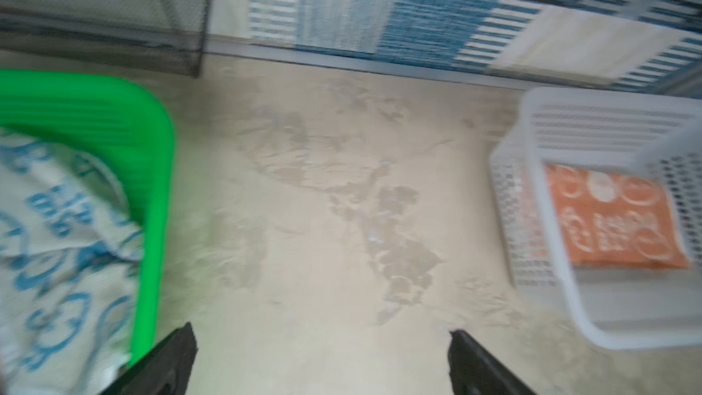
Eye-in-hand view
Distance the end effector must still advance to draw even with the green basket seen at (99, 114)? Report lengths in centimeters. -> approximately 21.5 centimeters
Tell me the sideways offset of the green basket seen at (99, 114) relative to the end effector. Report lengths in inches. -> left by 8.7 inches
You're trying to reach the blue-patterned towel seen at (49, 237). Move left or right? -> left
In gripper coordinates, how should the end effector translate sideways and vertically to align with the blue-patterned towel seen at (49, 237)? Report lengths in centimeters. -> left by 26.2 centimeters, then down by 6.3 centimeters
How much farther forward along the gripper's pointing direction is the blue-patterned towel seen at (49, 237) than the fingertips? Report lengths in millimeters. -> approximately 155 millimeters
